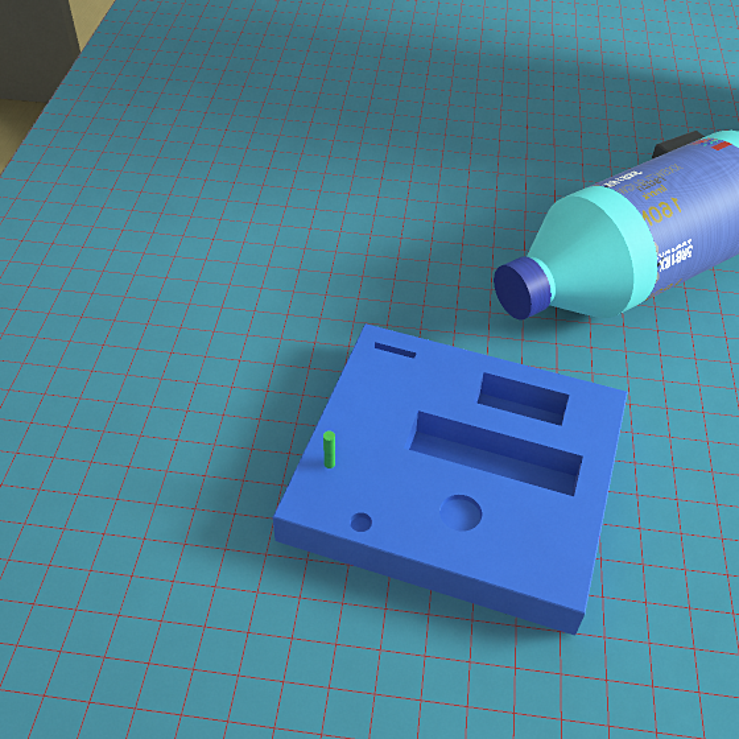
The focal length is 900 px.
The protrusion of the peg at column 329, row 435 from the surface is 2 centimetres.
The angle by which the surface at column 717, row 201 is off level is 40°.
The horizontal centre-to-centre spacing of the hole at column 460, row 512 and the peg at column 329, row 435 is 6 centimetres.
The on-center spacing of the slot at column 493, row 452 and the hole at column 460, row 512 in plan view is 4 centimetres.
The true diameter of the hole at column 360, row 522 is 1 centimetre.
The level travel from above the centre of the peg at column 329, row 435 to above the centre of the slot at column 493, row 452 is 8 centimetres.
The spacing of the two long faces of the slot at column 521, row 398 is 2 centimetres.
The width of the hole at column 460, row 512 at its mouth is 2 centimetres.
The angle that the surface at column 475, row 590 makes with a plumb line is 0°.
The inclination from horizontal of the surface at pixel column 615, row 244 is 48°.
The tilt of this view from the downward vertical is 41°.
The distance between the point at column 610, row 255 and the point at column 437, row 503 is 16 centimetres.
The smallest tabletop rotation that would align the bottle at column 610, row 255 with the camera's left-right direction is 33°.
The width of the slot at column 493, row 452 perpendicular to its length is 2 centimetres.
